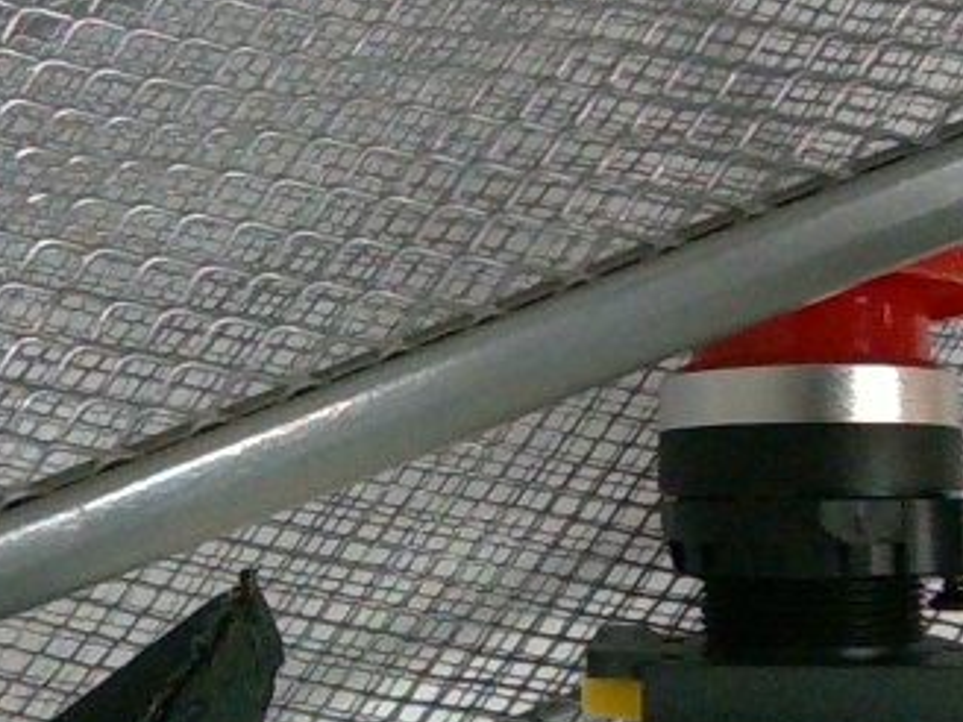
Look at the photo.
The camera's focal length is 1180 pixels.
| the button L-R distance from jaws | 8 mm right |
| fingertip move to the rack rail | 14 mm left, 19 mm up, 12 mm forward |
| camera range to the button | 103 mm |
